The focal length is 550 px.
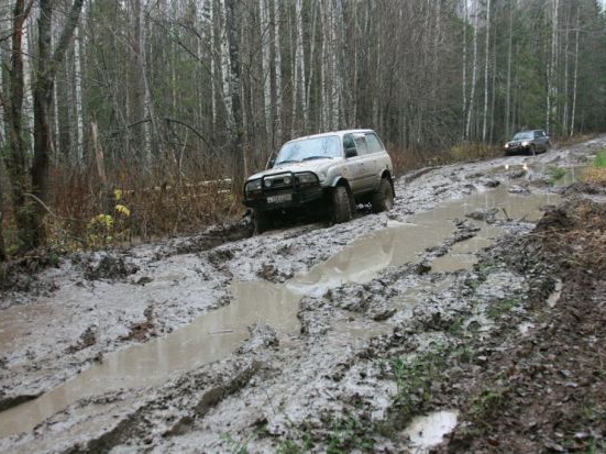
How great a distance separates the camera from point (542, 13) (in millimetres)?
51468

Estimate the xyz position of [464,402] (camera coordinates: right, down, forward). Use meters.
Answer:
(1.01, 1.10, 3.46)

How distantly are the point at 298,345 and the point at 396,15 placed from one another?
77.4 ft

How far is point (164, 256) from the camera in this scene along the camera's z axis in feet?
27.1

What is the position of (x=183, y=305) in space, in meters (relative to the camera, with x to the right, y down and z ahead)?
(-1.30, 0.84, 5.99)

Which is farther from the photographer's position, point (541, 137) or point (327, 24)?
point (541, 137)

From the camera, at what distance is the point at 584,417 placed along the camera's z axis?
126 inches

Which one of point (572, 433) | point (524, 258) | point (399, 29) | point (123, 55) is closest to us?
point (572, 433)

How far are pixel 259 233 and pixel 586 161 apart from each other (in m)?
20.2

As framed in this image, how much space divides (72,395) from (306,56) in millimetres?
29841

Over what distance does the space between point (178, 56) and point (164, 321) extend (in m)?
23.7

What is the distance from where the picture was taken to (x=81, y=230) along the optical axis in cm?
887

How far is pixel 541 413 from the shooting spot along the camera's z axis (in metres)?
3.27

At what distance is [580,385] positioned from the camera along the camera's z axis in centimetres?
358

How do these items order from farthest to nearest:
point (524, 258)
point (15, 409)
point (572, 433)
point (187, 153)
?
point (187, 153) > point (524, 258) > point (15, 409) > point (572, 433)

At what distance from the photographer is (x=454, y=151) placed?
31827mm

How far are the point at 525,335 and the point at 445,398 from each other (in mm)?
1265

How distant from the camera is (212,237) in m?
10.0

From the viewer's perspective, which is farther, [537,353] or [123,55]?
[123,55]

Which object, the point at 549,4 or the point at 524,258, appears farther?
the point at 549,4

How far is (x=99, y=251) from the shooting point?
7910 millimetres

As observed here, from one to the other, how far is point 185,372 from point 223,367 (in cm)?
34

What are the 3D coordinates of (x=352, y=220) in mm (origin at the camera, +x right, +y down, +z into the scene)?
(975, -130, 10929)
